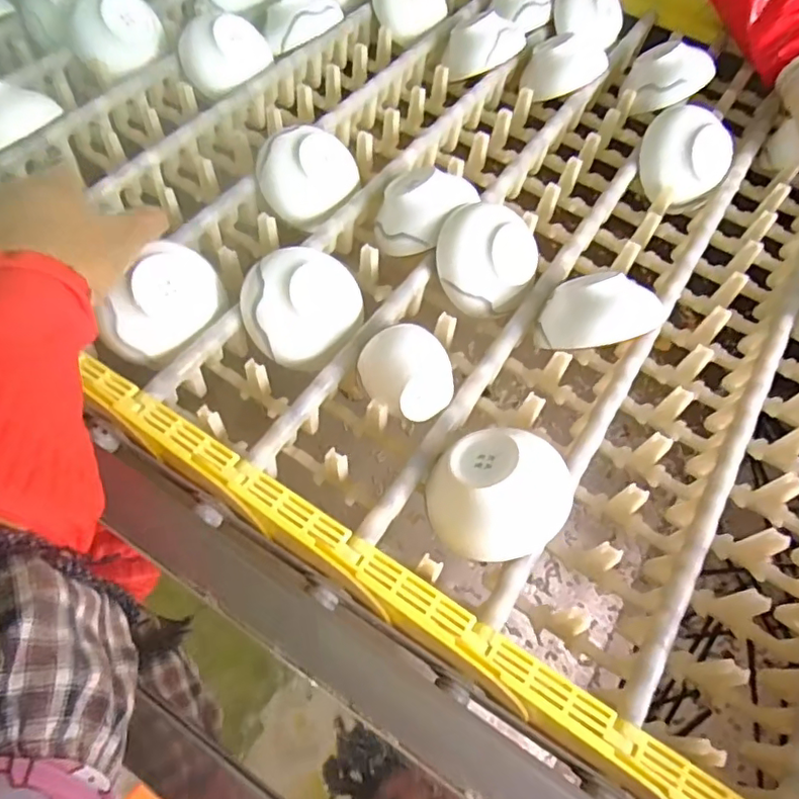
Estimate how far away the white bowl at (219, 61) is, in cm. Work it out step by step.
Opposite edges: (183, 75), (256, 28)
Physical span ~ 10.1 cm
Span in the image = sqrt((256 - 183)**2 + (75 - 28)**2) = 87 px
Focal length ~ 580 px
Depth = focal length * physical span / span in the image = 580 * 10.1 / 87 = 67.3 cm
